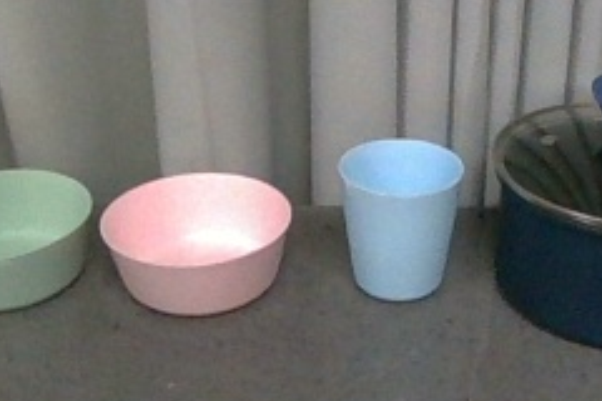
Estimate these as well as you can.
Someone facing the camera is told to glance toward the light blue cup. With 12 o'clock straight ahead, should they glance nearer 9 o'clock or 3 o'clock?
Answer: 9 o'clock
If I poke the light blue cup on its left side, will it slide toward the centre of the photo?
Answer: no
